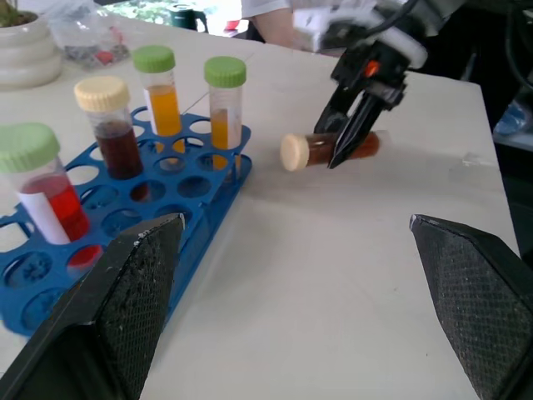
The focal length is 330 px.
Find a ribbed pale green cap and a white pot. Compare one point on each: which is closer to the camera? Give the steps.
Ribbed pale green cap: pixel (28, 145), depth: about 17.8 cm
White pot: pixel (30, 57), depth: about 45.0 cm
Depths: 17.8 < 45.0
Answer: ribbed pale green cap
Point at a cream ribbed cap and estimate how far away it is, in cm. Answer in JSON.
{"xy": [98, 93], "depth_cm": 21.9}
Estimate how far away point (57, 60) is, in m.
0.483
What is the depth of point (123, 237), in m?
0.076
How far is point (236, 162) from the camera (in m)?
0.318
